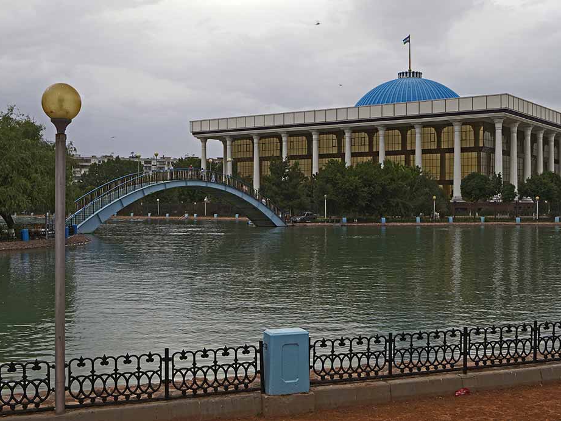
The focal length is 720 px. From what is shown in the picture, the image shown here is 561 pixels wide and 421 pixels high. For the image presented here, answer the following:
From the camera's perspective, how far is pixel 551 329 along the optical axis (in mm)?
14577

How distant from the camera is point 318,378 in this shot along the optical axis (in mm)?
9586

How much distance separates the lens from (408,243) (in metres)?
44.7

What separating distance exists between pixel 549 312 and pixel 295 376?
9.68m

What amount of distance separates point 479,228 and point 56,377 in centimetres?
6564

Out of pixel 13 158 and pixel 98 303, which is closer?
pixel 98 303

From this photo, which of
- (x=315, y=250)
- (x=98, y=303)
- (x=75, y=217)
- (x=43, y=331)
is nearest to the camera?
(x=43, y=331)

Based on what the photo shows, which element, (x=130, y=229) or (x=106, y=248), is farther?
(x=130, y=229)

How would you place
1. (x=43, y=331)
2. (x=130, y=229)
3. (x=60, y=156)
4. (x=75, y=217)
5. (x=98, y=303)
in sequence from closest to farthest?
(x=60, y=156)
(x=43, y=331)
(x=98, y=303)
(x=75, y=217)
(x=130, y=229)

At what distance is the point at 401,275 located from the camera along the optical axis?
2506cm

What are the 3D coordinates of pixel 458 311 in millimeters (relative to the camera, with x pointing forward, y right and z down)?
(16581, 4112, 2338)

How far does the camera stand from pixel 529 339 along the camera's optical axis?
10.5 m

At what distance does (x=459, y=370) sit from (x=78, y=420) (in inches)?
199

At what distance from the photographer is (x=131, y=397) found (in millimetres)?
8982

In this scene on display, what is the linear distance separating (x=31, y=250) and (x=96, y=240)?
10.7m

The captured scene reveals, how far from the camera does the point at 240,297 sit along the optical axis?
1948 cm

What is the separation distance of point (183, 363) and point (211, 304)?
20.6 feet

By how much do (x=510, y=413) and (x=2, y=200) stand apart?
1341 inches

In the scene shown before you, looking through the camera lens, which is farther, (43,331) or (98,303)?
(98,303)

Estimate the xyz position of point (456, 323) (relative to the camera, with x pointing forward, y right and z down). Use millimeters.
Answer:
(14948, 3669, 2362)

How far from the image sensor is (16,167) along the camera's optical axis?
3934cm

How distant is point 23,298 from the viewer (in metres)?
19.4

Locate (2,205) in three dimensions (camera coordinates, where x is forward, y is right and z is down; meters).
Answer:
(38.38, -14.68, -0.26)
